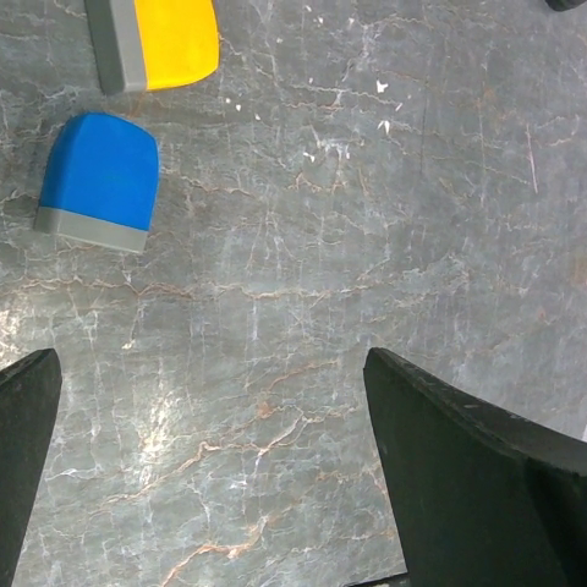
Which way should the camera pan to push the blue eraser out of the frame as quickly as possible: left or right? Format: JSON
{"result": "right"}
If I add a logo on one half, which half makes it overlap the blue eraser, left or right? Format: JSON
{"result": "left"}
